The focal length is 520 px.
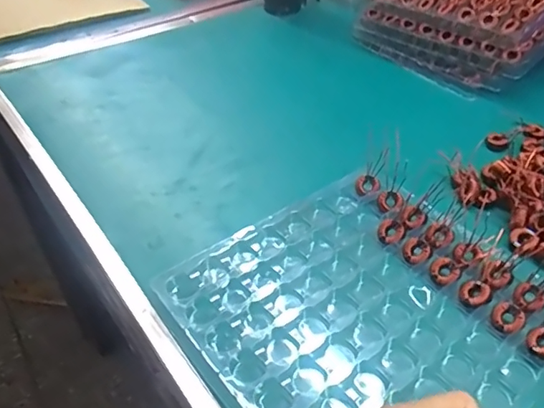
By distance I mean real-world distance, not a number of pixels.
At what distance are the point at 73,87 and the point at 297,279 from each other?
494mm

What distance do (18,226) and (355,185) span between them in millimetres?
1286

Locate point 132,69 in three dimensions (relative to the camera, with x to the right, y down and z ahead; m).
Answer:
(-0.222, -0.215, 0.833)

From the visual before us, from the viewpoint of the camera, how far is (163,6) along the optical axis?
1.031m

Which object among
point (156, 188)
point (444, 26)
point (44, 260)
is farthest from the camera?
point (44, 260)

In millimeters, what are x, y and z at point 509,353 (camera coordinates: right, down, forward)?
(194, 123, 417)

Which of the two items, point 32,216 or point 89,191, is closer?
point 89,191

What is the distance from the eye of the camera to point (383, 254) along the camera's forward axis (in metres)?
0.503

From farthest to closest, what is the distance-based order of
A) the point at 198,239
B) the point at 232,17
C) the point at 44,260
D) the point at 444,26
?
1. the point at 44,260
2. the point at 232,17
3. the point at 444,26
4. the point at 198,239

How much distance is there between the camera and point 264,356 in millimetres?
419

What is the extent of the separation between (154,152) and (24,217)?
1.065 metres

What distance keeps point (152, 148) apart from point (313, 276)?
0.978ft

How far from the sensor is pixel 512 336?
1.398 ft

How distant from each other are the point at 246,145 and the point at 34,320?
2.946 ft

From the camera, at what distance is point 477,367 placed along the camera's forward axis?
0.411 m

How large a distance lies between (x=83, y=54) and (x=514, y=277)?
72.6 cm

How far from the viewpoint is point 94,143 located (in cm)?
67.7

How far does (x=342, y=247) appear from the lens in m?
0.515

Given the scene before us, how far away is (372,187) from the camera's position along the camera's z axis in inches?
22.44

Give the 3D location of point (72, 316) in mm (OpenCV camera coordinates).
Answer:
(-486, 274, 1278)

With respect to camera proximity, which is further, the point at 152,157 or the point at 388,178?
the point at 152,157

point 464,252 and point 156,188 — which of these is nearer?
point 464,252

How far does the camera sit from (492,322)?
1.437 ft
